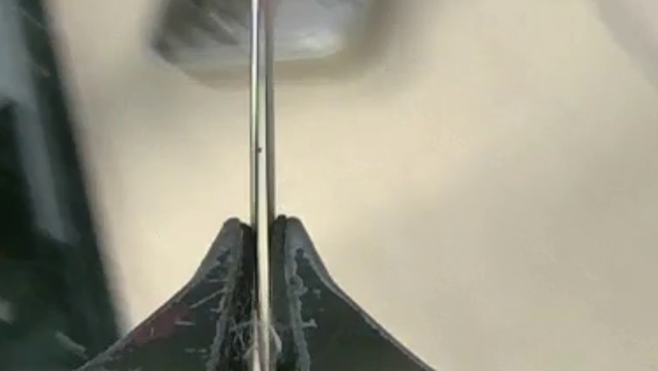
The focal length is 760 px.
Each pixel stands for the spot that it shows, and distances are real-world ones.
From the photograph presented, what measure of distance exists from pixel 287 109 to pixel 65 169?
0.605 ft

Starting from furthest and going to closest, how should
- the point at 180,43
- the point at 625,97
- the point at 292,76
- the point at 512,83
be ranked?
the point at 180,43 → the point at 292,76 → the point at 512,83 → the point at 625,97

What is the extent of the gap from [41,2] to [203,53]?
0.714 feet

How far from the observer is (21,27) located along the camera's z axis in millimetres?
637

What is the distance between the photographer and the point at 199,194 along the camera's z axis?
0.477 metres

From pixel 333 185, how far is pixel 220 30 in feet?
0.517

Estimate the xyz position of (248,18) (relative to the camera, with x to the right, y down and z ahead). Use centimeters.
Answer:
(-5.6, -11.5, 51.5)

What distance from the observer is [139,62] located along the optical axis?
54.6 cm

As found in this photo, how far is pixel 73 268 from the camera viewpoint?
0.503 metres

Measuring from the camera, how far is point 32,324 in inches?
19.36

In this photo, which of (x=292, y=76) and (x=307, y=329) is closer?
(x=307, y=329)

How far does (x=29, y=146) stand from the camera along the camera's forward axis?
562mm

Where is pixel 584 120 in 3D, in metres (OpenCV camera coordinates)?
(0.127, -0.033, 0.386)

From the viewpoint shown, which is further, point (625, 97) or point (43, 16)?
point (43, 16)

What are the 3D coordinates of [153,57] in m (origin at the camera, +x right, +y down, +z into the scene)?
(-0.117, -0.086, 0.495)

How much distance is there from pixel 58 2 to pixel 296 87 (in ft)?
0.882

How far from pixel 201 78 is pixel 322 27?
9.4 centimetres

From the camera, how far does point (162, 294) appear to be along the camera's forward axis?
1.510 ft

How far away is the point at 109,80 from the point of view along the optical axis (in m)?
0.554

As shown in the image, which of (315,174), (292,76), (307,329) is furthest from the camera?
(292,76)

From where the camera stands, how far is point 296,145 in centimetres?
45.9

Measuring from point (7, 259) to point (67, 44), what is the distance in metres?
0.179
